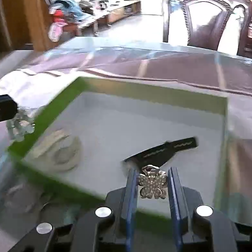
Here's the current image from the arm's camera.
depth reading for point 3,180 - 0.279 m.
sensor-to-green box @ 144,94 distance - 0.336 m.
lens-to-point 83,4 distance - 2.942 m.
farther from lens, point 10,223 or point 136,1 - Point 136,1.
